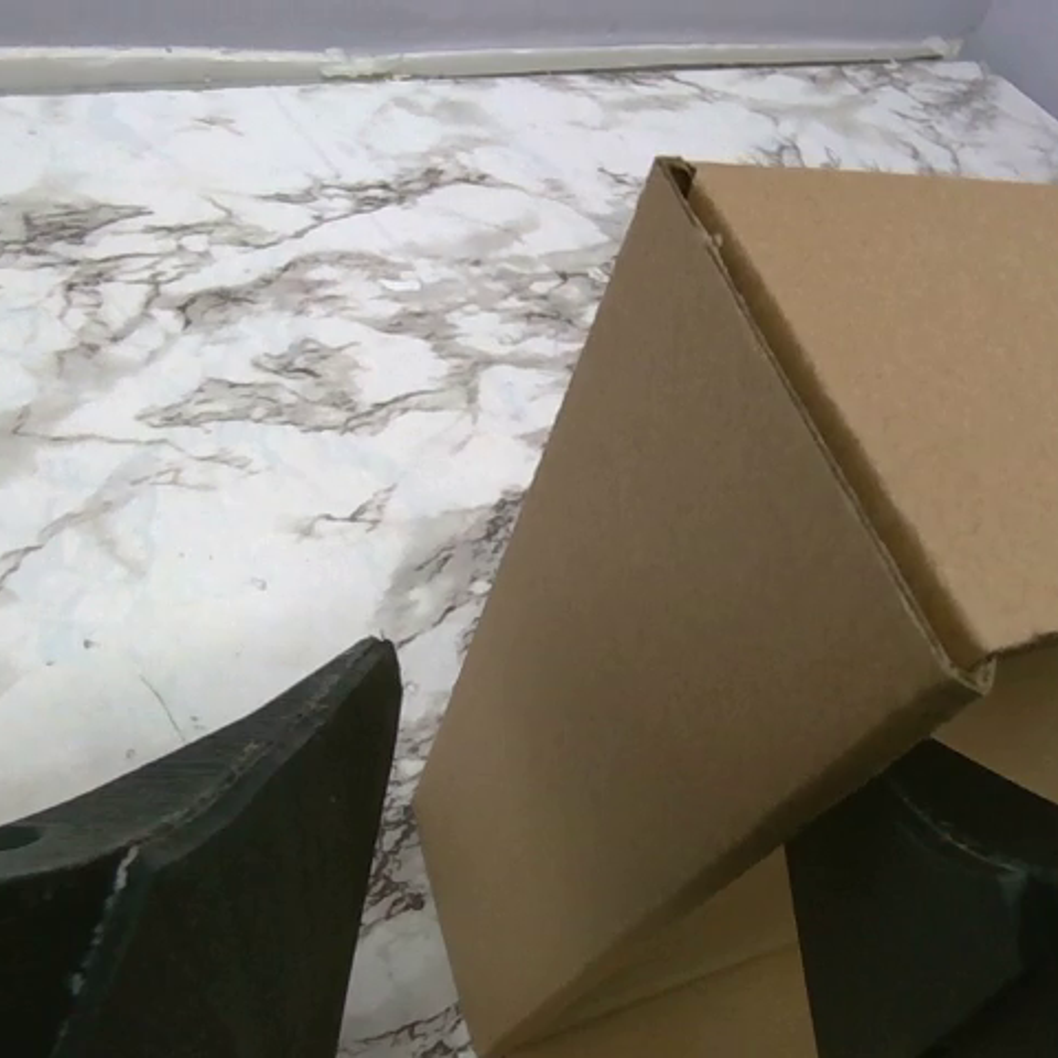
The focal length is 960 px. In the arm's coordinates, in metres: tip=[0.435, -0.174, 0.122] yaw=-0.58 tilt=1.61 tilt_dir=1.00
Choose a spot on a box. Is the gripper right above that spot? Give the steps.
Box: at (981, 424)
Going straight down, the gripper lands at: (577, 660)
Gap right in the image ≈ 0.015 m
Gap up in the image ≈ -0.023 m (measured in the arm's xy plane; from this camera angle, the point appears above the landing spot)
Image right, in the arm's axes = (cos(yaw), sin(yaw)) = (cos(-0.58), sin(-0.58)) = (0.836, -0.548)
Image up, in the arm's axes = (-sin(yaw), cos(yaw)) = (0.548, 0.836)
Move = gap right * image right + gap up * image up = 0.015 * (0.836, -0.548) + (-0.023) * (0.548, 0.836) = (0.000, -0.027) m
Target = tip + move = (0.435, -0.174) + (0.000, -0.027) = (0.435, -0.201) m
Distance to move = sqrt(0.000^2 + (-0.027)^2) = 0.027 m
Lined up (within 0.02 m)? 0.027 >= 0.02, so no
